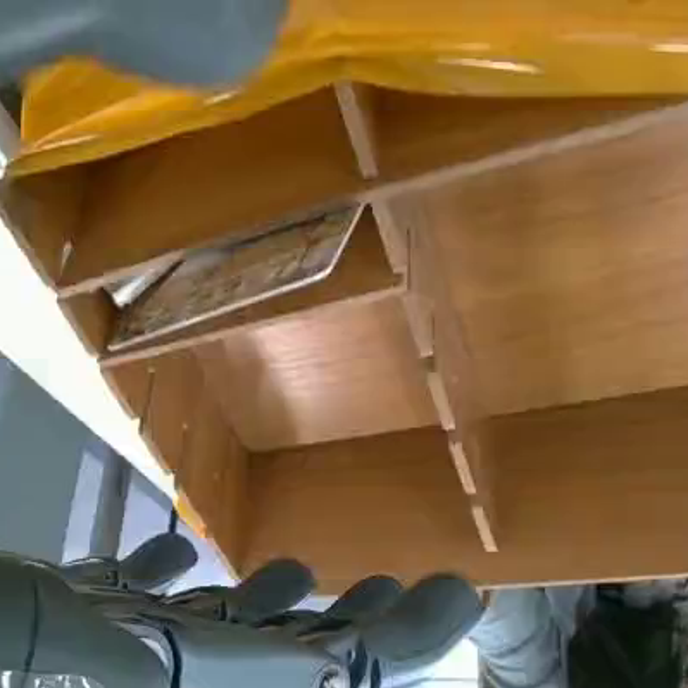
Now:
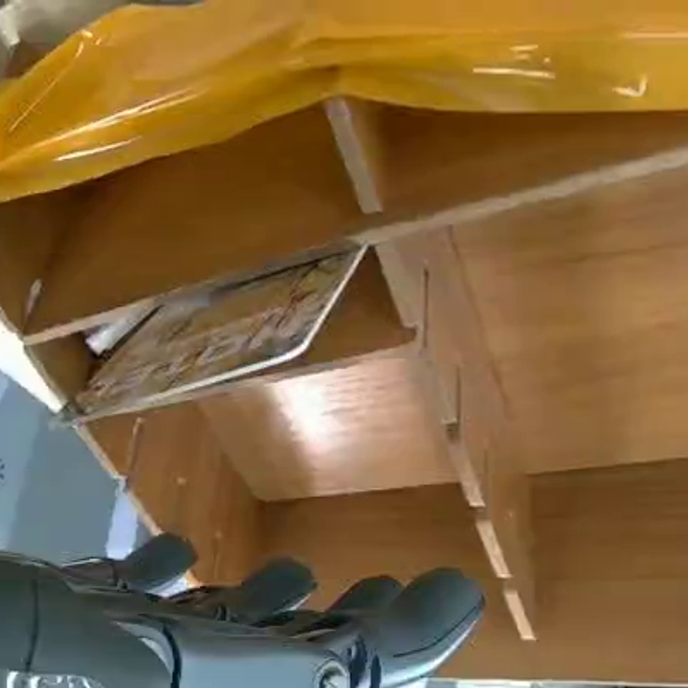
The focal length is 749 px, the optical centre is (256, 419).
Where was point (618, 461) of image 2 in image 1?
[562, 402]
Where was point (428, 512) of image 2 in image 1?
[404, 454]
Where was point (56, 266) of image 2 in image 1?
[85, 229]
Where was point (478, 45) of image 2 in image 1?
[457, 42]
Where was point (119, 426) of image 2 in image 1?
[135, 374]
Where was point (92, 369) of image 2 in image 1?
[114, 320]
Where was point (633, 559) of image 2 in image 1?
[576, 482]
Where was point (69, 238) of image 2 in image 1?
[95, 206]
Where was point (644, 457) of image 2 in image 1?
[583, 398]
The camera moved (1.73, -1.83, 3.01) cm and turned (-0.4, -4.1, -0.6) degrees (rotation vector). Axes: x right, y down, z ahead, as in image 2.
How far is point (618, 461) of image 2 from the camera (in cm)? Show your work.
Match in image 1: (562, 402)
Lens distortion: small
Without the rotation = (562, 402) rotated by (0.4, 4.1, 0.6) degrees = (627, 400)
Parallax in y = 400 − 461 = -61 px
Pixels from centre = 400 − 419 = -19 px
Depth = (focal length × move down − pixels from centre × move ahead) / parallax = (749 × (-1.83) − (-19) × 3.01) / (-61) = (-1370.67 − (-57.19)) / (-61) = -1313.48 / (-61) = 21.5 cm
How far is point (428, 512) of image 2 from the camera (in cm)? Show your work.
Match in image 1: (404, 454)
Lens distortion: small
Without the rotation = (404, 454) rotated by (0.4, 4.1, 0.6) degrees = (460, 451)
Parallax in y = 451 − 512 = -61 px
Pixels from centre = 451 − 419 = 32 px
Depth = (focal length × move down − pixels from centre × move ahead) / parallax = (749 × (-1.83) − 32 × 3.01) / (-61) = (-1370.67 − 96.32) / (-61) = -1466.99 / (-61) = 24.0 cm
